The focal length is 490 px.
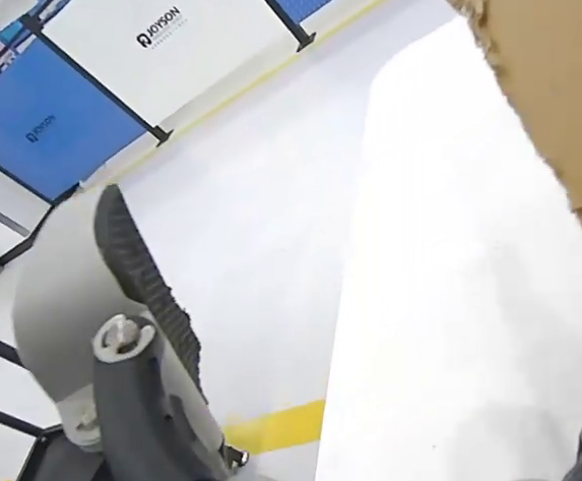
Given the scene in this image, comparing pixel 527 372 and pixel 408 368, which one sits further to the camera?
pixel 408 368

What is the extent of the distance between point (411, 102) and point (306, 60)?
101.74 inches

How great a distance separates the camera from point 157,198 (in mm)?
2975

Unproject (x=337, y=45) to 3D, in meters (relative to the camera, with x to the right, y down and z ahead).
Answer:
(0.249, -1.072, 2.619)

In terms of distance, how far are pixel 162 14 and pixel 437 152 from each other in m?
3.258

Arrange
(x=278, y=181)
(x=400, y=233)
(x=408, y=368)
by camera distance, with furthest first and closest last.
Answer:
1. (x=278, y=181)
2. (x=400, y=233)
3. (x=408, y=368)

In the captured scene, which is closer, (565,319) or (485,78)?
(565,319)

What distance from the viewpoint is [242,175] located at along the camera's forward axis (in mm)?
2367

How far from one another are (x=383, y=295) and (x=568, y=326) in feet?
0.359

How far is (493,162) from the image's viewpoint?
0.282 m

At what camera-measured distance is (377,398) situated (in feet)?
0.792

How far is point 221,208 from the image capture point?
2.289 m

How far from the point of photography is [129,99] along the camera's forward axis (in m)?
3.651

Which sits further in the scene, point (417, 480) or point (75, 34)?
point (75, 34)

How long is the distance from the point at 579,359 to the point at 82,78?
3.948 meters

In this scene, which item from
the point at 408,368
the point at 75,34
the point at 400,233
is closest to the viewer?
the point at 408,368

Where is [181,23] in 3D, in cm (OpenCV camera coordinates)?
(-69.8, -137.4, 316.3)

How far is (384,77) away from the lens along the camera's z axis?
453 mm

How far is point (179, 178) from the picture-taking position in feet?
9.731

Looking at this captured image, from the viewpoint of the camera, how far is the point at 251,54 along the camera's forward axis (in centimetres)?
321.2

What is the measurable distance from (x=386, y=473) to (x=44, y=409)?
2.341 metres

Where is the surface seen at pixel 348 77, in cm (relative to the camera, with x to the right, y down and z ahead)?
(26.6, -76.2, 224.0)

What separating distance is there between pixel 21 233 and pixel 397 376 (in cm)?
476.5
